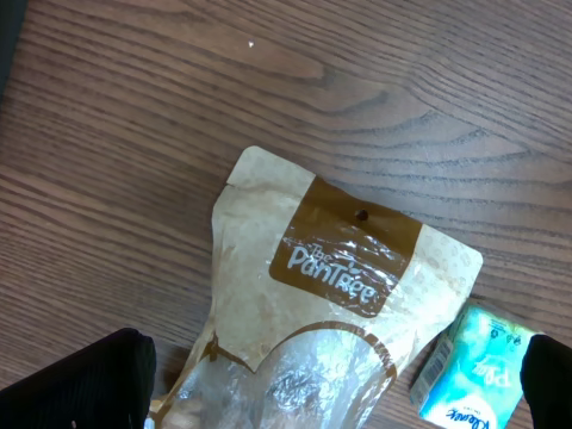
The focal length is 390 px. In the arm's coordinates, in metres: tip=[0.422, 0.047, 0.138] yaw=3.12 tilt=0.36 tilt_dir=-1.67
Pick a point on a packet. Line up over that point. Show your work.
Packet: at (342, 280)
Spot straight below the gripper: (326, 255)
Gap right in the picture ≈ 0.009 m
Gap up in the picture ≈ -0.015 m
Picture right, in the arm's axes = (cos(yaw), sin(yaw)) = (cos(3.12), sin(3.12)) = (-1.000, 0.022)
Picture up, in the arm's axes = (-sin(yaw), cos(yaw)) = (-0.022, -1.000)
Move = gap right * picture right + gap up * picture up = 0.009 * (-1.000, 0.022) + (-0.015) * (-0.022, -1.000) = (-0.009, 0.015) m
Target = tip + move = (0.422, 0.047) + (-0.009, 0.015) = (0.413, 0.062) m
Length of the move = sqrt((-0.009)^2 + 0.015^2) = 0.017 m
Lined up before moving (within 0.02 m)? 0.017 < 0.02, so yes
